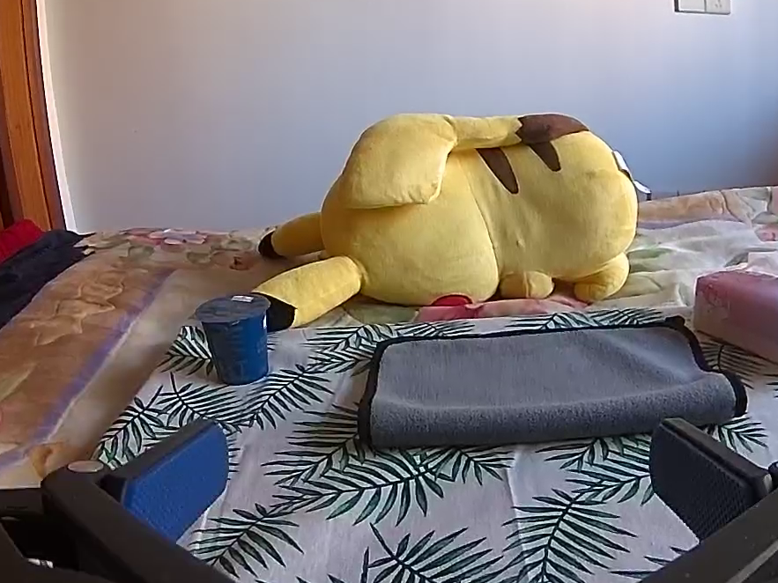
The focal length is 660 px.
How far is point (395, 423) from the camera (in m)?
0.47
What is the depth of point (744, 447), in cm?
44.0
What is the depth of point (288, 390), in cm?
56.4
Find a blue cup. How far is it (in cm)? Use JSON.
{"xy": [233, 321], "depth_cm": 55.2}
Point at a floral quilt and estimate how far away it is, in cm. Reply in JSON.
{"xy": [316, 520], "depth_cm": 38.5}
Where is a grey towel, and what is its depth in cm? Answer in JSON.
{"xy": [586, 380], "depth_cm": 53.6}
